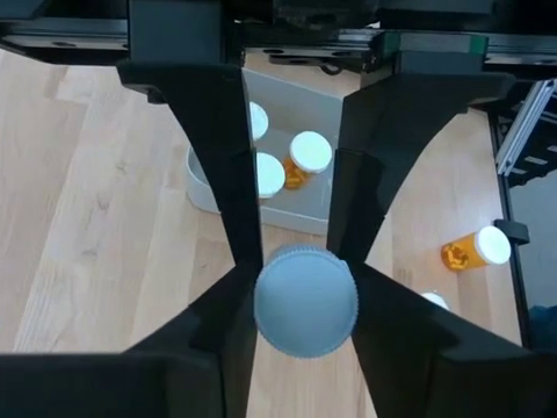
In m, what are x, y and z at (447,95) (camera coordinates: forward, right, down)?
(0.091, 0.041, -0.027)

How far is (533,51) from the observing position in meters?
0.10

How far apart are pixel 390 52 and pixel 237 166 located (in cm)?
5.0

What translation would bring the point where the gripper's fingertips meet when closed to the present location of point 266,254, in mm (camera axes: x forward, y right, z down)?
(300, -21, 30)

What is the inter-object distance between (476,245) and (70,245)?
0.43 m

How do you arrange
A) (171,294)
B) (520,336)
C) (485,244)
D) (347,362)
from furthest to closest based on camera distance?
1. (520,336)
2. (485,244)
3. (347,362)
4. (171,294)

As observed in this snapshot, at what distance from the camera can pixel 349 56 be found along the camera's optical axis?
0.11 meters

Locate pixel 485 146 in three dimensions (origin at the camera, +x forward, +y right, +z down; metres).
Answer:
(0.580, 0.316, -0.095)

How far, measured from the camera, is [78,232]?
1.177 feet

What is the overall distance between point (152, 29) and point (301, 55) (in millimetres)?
45

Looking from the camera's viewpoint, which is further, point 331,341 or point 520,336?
point 520,336

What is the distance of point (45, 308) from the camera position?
0.33 m

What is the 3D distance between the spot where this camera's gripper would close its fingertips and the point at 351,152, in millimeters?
40

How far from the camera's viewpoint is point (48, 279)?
337mm

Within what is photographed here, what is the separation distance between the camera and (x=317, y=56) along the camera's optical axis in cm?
11.3

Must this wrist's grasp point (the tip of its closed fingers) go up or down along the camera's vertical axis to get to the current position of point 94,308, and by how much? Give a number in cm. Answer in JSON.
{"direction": "down", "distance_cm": 7.2}

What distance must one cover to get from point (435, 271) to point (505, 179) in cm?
21.3

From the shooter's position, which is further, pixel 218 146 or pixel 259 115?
pixel 259 115

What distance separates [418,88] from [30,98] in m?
0.43

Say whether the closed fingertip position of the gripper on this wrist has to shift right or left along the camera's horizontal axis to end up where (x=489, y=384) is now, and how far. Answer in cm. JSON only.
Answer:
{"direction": "right", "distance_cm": 1.9}

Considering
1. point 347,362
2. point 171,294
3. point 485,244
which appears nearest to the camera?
point 171,294

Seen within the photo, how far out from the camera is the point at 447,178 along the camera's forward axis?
53.3cm

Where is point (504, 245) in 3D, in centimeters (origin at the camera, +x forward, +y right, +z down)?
(43.4, 25.8, 4.2)

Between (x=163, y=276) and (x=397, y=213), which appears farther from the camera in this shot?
(x=397, y=213)

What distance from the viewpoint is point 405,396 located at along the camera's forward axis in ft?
0.23

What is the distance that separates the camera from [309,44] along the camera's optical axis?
4.17 inches

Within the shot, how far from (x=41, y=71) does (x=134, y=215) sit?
0.635 feet
